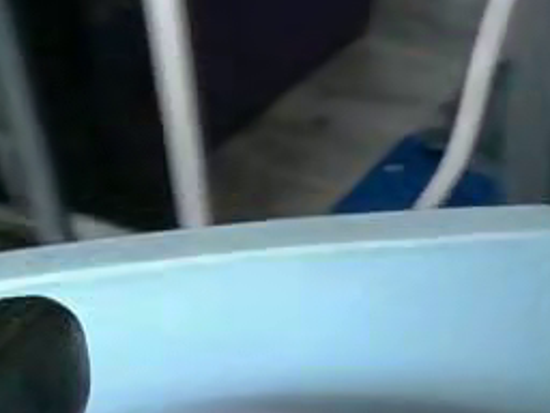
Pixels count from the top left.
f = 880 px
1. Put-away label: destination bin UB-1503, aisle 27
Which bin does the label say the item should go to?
The label says it should go to bin UB-1503.
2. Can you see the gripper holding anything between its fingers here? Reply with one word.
No
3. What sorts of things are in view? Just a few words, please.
Pale blue curved object, whitish bars, blue item, greyish floor, dark shape
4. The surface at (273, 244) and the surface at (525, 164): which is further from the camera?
The surface at (525, 164).
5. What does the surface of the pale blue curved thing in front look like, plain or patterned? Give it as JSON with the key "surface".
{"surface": "plain"}
